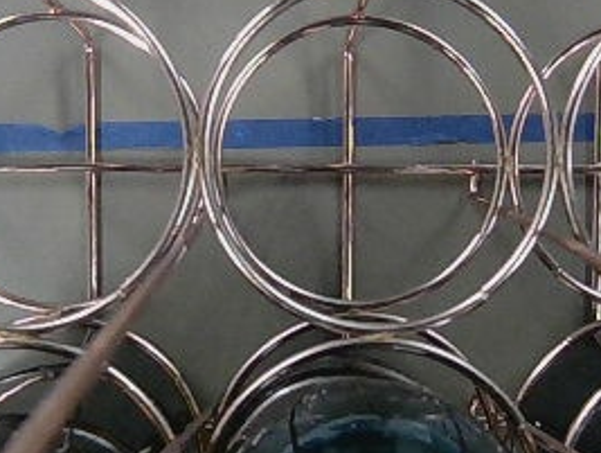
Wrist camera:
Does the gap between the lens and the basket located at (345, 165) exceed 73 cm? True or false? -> false
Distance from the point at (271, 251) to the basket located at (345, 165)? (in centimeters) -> 4 cm
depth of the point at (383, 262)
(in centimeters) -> 36 cm
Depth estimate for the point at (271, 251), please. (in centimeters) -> 36 cm
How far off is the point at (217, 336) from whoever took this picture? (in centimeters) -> 36 cm
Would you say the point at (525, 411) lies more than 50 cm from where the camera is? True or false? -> false
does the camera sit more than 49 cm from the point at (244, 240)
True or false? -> false
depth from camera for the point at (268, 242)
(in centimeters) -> 36 cm
